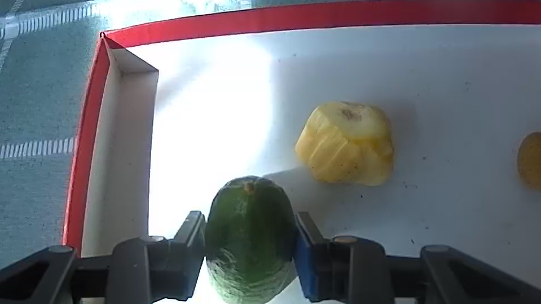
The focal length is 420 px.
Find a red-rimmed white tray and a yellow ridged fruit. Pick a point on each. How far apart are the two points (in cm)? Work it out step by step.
Red-rimmed white tray: at (199, 102), depth ~ 23.2 cm
Yellow ridged fruit: at (343, 143), depth ~ 17.4 cm
Difference in the image plane ~ 7.0 cm
Depth difference = 23.2 - 17.4 = 5.8 cm
Distance = sqrt(difference in the image plane**2 + depth difference**2) = sqrt(7.0**2 + 5.8**2) = 9.1 cm
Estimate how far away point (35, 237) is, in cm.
19.3
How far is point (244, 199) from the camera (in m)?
0.120
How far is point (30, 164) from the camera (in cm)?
21.7
